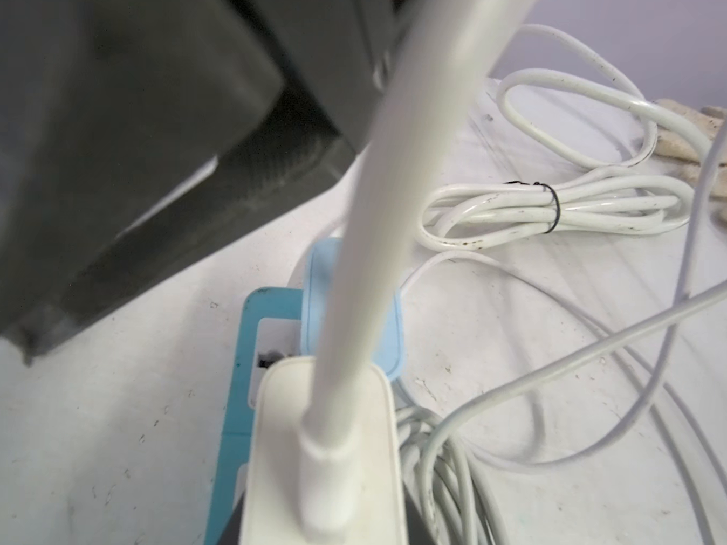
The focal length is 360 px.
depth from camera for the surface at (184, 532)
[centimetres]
~12.5 centimetres
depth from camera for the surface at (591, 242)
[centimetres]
~24.1 centimetres
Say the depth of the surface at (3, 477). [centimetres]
~12.4 centimetres
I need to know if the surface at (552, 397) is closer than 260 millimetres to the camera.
Yes
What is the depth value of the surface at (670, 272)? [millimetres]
~235 millimetres
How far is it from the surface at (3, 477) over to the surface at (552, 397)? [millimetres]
~233 millimetres
